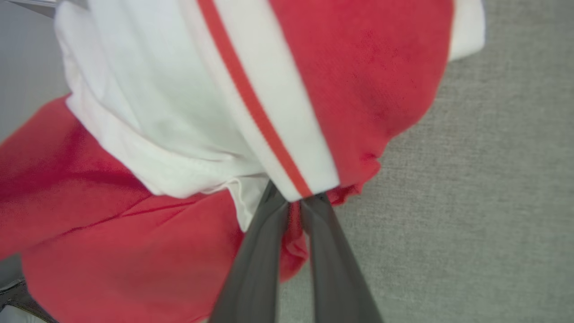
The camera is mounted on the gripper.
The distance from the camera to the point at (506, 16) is 8.2 centimetres.
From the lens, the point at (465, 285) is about 9.7 centimetres away.
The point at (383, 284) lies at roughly 10.3 centimetres from the camera.
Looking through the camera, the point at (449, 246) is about 9.5 centimetres away.
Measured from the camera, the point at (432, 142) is 9.1 centimetres away.
